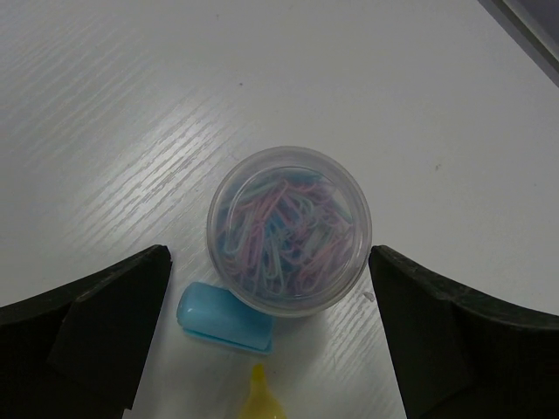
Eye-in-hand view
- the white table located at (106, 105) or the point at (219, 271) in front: The point at (219, 271).
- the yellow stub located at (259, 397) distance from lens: 14.8 centimetres.
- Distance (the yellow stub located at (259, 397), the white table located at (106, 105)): 14.4 centimetres.
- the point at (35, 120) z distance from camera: 14.1 centimetres.
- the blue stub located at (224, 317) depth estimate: 13.4 centimetres.
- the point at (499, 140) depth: 19.9 centimetres.
